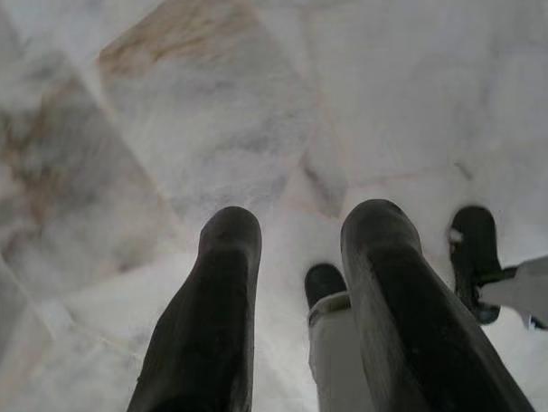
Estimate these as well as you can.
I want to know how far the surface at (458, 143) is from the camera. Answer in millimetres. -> roughly 577 millimeters
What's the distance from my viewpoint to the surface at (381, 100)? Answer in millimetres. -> roughly 585 millimeters
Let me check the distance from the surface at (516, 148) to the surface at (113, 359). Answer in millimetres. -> roughly 745 millimeters
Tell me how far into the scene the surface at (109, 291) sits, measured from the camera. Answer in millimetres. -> roughly 610 millimeters
